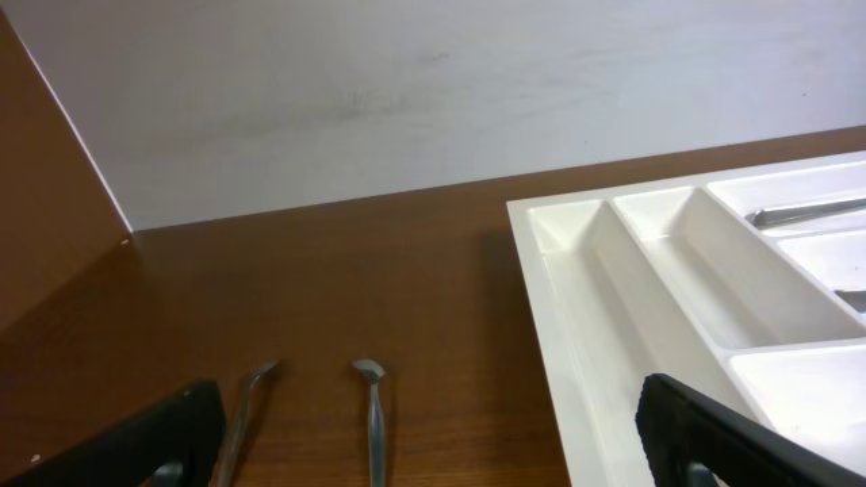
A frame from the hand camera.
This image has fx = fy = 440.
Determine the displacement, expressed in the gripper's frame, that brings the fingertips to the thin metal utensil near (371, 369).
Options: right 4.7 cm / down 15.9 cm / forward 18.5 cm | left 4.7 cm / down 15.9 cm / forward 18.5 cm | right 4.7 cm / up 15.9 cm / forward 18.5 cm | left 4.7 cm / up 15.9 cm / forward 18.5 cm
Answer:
left 4.7 cm / down 15.9 cm / forward 18.5 cm
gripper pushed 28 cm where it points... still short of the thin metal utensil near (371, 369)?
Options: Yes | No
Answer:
No
